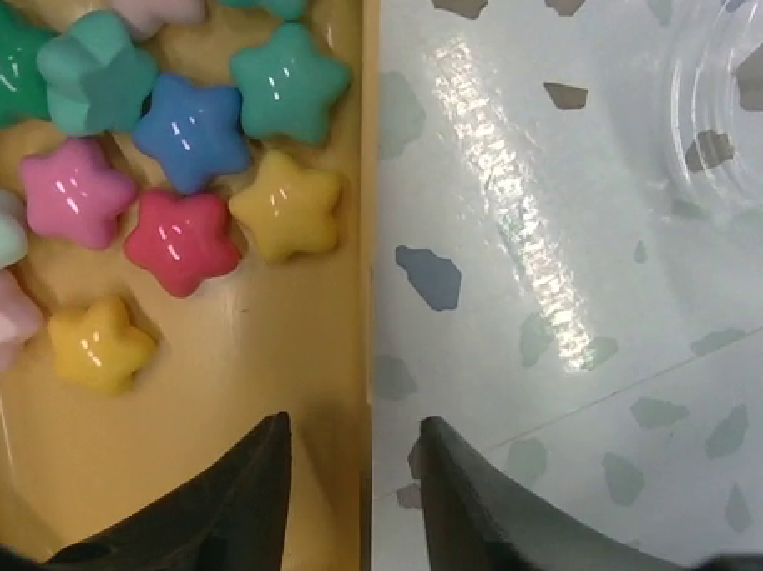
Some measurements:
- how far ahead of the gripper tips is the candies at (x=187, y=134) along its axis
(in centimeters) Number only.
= 3
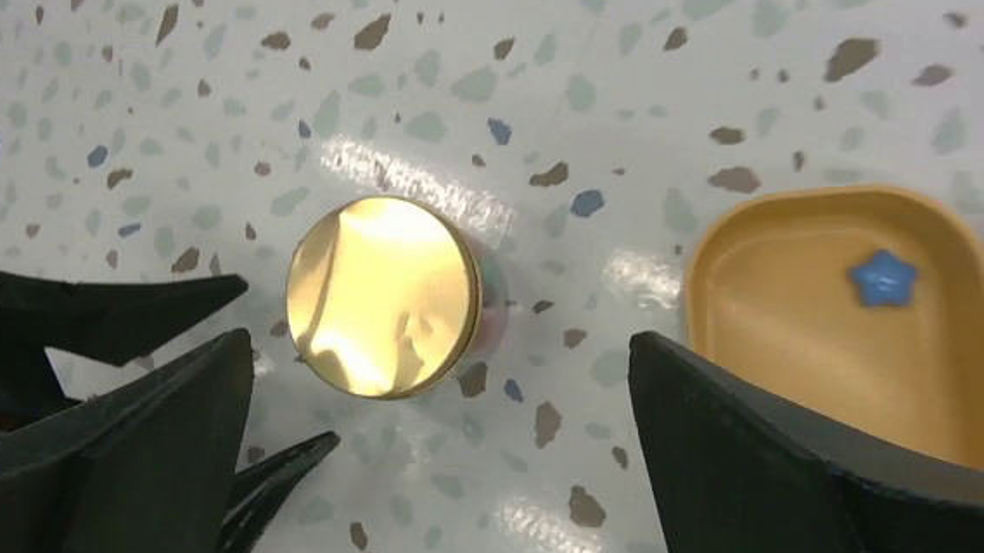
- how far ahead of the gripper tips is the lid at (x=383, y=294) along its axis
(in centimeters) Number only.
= 8
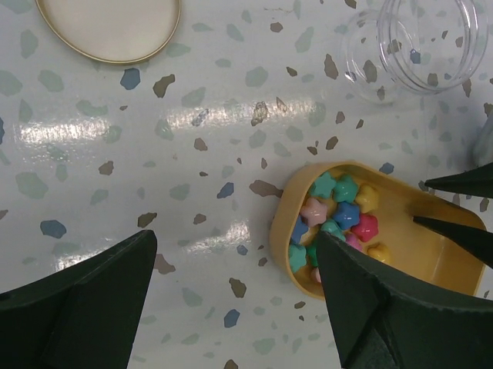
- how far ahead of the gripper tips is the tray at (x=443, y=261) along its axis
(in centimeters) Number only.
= 6
